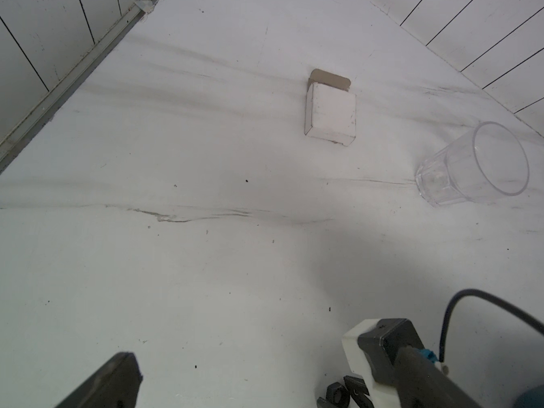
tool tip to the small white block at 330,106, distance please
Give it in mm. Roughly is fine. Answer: My estimate: 310 millimeters.
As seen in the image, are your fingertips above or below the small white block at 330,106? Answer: The fingertips appear below the small white block at 330,106 in the image.
